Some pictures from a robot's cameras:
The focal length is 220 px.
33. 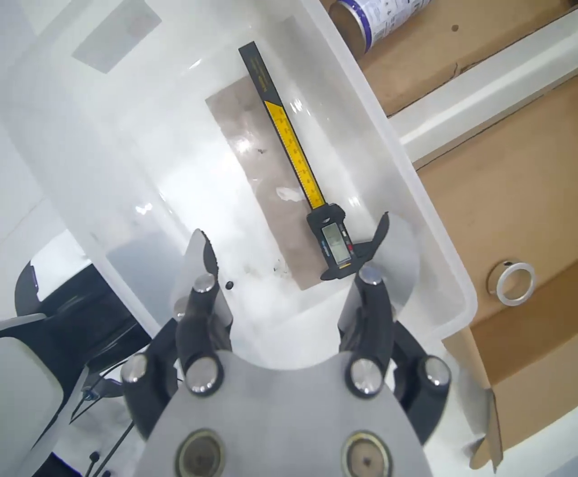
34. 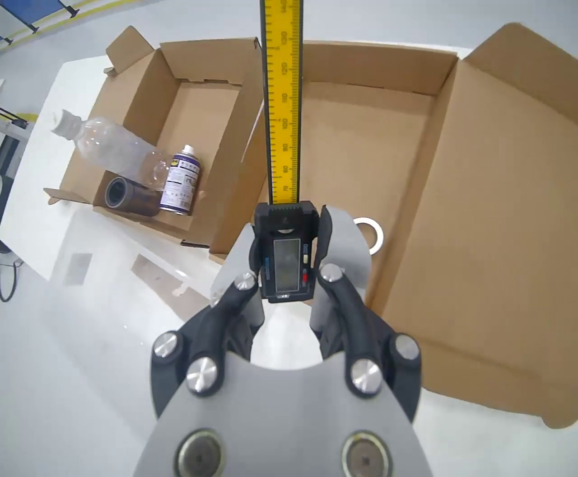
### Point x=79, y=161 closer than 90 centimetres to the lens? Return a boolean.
true

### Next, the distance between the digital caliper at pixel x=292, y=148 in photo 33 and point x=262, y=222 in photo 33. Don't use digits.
eight centimetres

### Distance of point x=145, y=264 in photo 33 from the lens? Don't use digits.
seventeen centimetres

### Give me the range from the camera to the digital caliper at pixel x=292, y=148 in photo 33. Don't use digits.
twenty centimetres

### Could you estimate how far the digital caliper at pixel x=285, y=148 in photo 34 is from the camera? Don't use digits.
eleven centimetres

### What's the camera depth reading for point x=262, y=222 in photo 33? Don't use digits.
twenty-two centimetres

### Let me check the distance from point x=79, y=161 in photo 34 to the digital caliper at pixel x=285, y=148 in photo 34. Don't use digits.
fifty-eight centimetres

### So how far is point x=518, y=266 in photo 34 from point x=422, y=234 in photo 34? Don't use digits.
eleven centimetres

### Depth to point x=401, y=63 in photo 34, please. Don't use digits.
twenty-six centimetres

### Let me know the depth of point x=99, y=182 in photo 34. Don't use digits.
thirty-six centimetres

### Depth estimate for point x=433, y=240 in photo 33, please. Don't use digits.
thirteen centimetres

